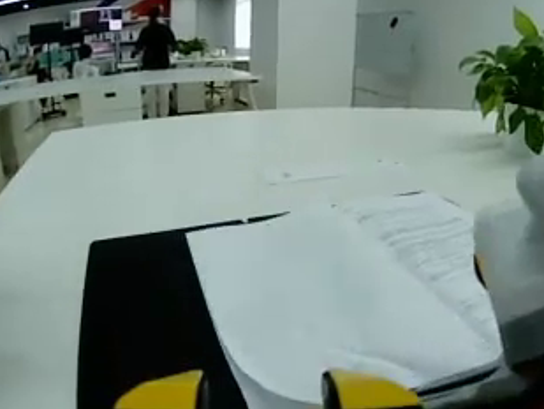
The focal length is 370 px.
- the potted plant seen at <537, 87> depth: 0.69 m
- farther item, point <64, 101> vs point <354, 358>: point <64, 101>
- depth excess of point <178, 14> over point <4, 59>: 1.63 m
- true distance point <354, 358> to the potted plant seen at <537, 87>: 0.83 m
